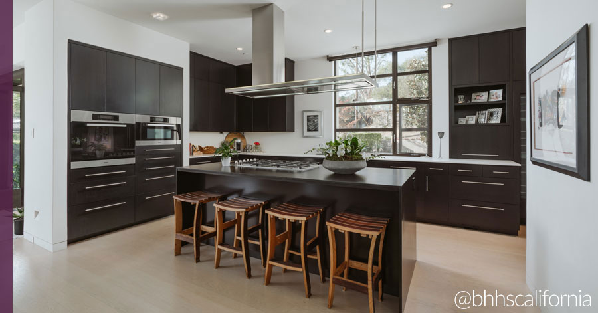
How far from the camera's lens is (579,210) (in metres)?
1.49

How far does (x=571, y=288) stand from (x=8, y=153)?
6542 millimetres

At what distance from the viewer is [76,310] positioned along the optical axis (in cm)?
207

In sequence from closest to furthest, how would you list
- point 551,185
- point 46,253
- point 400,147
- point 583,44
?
point 583,44, point 551,185, point 46,253, point 400,147

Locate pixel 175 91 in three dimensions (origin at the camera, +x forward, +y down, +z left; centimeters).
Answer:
(455, -103, 196)

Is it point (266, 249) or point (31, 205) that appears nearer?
point (266, 249)

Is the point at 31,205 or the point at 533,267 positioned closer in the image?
the point at 533,267

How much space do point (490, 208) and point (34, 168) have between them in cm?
568

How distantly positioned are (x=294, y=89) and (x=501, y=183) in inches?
115

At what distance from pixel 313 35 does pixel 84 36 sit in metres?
2.97

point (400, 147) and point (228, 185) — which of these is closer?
point (228, 185)

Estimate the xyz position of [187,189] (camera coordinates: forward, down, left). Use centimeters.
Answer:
(333, 38, 129)

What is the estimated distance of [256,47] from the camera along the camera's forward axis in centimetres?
352

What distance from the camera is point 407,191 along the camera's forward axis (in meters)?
2.22

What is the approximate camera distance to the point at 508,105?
13.5ft

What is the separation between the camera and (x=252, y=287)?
237 centimetres

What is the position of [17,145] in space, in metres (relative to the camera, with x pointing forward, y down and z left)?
(4.82, -0.19, 4.71)

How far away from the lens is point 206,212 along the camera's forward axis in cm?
328

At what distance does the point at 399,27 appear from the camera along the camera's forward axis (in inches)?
160

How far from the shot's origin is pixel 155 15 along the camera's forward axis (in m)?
3.67

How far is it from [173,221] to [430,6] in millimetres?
4458

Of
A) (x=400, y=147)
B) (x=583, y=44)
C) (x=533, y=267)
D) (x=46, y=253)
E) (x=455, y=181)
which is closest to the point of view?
(x=583, y=44)

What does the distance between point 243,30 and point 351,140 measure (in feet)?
8.80
